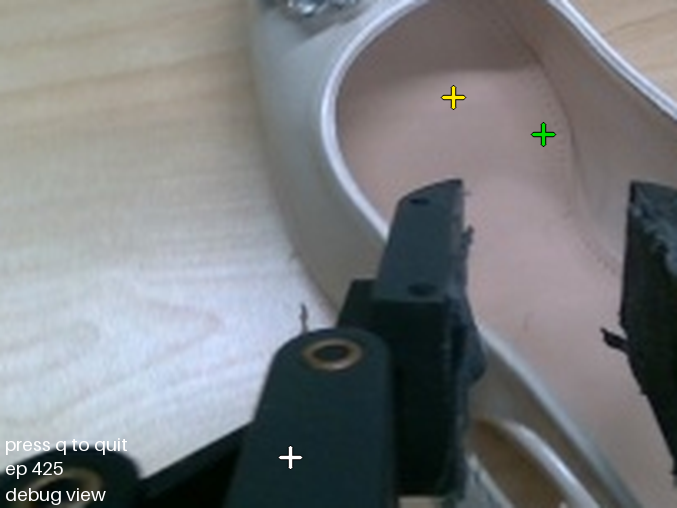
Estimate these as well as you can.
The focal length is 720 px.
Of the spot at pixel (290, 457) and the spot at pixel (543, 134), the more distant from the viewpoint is the spot at pixel (543, 134).
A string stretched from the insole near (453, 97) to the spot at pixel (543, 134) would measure 0.026 meters.
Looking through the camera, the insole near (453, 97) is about 0.190 meters away.
